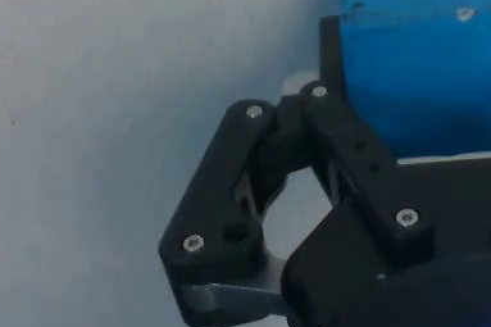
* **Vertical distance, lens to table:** 238 mm
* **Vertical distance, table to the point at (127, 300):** 0 mm
